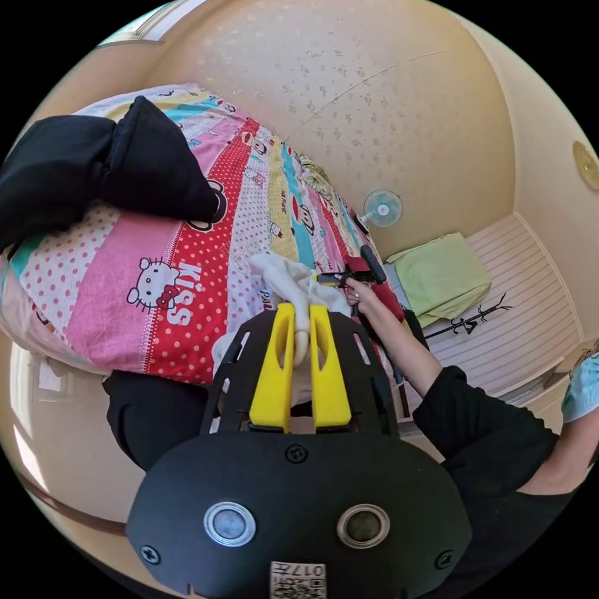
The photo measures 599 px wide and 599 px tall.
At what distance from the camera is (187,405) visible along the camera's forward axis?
0.208m

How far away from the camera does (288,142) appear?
3.759 feet

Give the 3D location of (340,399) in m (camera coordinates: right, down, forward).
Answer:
(0.016, 0.039, 0.066)

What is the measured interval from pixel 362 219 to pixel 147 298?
1817mm

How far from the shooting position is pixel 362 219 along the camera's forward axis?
1.634 metres

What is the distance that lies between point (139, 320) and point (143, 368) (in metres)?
0.061

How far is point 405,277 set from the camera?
6.870 feet

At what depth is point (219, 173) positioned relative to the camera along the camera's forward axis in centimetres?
43.7

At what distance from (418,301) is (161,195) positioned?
7.725 feet

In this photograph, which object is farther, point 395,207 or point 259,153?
point 395,207

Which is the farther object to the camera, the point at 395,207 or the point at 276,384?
the point at 395,207

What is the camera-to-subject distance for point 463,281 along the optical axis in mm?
1695

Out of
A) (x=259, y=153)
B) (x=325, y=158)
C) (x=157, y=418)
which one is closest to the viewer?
(x=157, y=418)

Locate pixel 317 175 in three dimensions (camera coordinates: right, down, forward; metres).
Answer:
(0.119, -0.877, 1.150)

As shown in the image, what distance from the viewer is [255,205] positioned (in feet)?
1.620

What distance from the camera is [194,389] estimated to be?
234 mm

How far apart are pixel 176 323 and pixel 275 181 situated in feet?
2.271

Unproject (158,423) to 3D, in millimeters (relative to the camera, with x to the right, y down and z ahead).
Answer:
(-184, 155, 164)

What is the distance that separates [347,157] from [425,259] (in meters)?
1.584

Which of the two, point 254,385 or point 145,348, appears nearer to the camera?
point 254,385

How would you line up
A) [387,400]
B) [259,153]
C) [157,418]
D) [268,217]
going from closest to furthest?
[387,400]
[157,418]
[268,217]
[259,153]

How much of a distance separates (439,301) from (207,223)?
7.646 feet

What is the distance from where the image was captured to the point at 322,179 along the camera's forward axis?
1.178 metres
